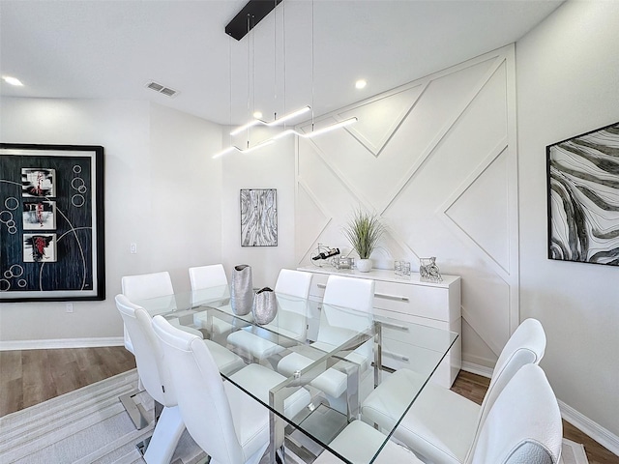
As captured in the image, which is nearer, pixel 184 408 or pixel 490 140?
pixel 184 408

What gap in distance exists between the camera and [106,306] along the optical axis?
3.41 m

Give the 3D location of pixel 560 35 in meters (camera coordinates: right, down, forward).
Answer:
(1.85, -1.45, 2.05)

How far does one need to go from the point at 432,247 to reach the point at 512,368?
1.99 metres

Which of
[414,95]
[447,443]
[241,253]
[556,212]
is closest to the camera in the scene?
[447,443]

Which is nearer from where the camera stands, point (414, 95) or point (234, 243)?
point (414, 95)

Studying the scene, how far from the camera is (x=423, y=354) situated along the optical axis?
1.69 metres

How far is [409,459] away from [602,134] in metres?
2.22

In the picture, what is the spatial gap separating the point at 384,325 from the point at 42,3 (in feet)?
11.0

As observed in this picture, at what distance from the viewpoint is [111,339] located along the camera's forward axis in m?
3.39

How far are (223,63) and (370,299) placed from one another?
2.57 m

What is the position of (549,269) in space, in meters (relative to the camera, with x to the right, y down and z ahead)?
(1.89, 0.29, 2.19)

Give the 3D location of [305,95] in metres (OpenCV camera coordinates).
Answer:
(-0.05, -1.63, 3.31)

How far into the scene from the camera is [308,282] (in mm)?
2678

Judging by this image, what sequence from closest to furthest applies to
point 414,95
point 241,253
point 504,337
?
point 504,337, point 414,95, point 241,253

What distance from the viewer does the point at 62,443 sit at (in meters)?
1.83

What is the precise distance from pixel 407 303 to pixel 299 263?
1.90 meters

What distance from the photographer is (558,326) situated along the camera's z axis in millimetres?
2113

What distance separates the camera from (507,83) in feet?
8.18

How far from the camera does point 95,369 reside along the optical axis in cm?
279

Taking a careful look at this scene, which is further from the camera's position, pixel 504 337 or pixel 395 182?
pixel 395 182

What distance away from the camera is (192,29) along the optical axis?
221 cm

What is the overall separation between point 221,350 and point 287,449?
2.50 feet
